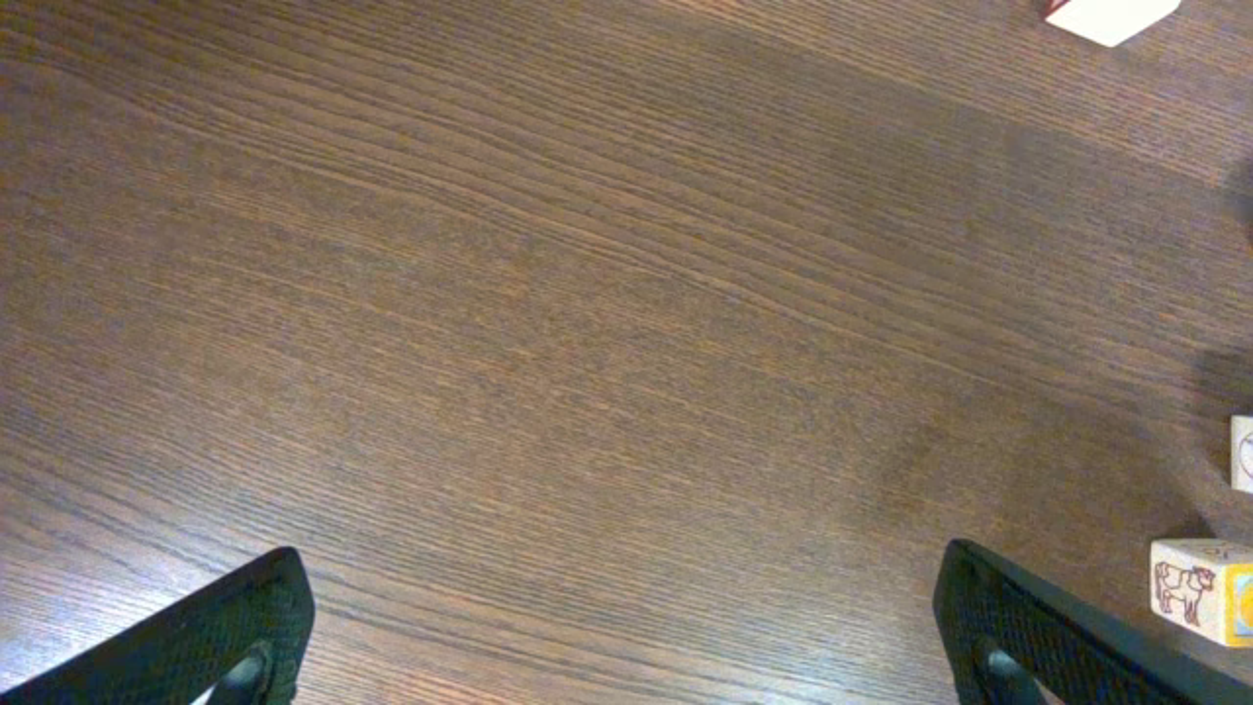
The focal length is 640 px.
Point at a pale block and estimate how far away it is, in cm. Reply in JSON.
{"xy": [1199, 566], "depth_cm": 23.8}
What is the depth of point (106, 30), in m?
0.25
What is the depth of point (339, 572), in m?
0.25
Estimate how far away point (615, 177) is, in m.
0.25
